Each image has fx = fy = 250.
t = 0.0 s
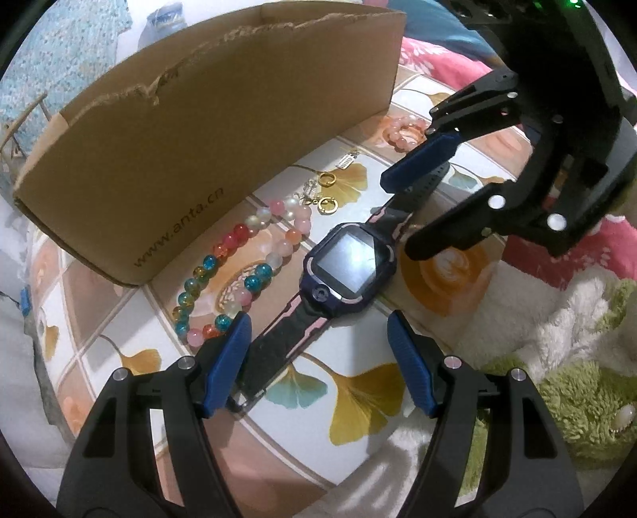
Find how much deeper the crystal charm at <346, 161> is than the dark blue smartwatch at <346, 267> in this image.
The crystal charm at <346, 161> sits 5.7 centimetres further back.
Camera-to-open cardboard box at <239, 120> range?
It's about 10.9 centimetres away.
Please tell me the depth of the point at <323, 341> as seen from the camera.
Close to 12.8 centimetres.
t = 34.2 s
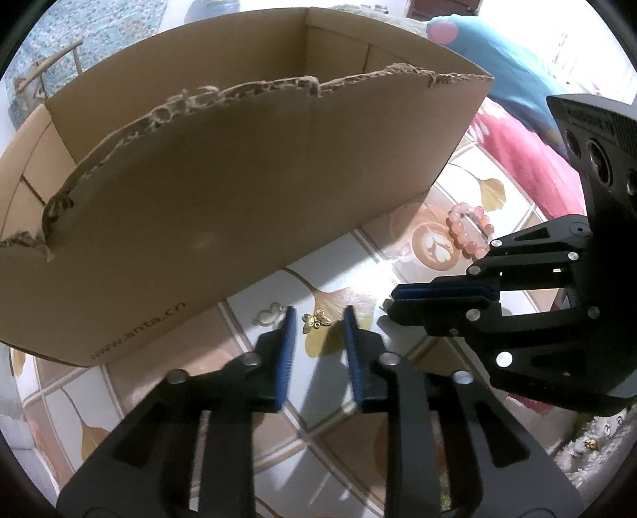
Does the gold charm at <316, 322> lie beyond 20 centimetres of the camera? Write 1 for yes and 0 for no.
0
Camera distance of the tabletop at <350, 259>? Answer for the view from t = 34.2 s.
15.2 centimetres.
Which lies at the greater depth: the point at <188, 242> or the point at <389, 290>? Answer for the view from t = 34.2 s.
The point at <389, 290> lies farther out.
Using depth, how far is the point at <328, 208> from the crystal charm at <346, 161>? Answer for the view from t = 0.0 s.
It comes to 4.7 centimetres.
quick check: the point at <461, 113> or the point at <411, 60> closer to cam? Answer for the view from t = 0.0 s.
The point at <461, 113>, I think.
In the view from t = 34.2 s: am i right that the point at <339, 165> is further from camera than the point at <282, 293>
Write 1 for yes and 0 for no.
0
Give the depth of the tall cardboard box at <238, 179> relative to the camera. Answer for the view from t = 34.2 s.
Around 6.6 centimetres.
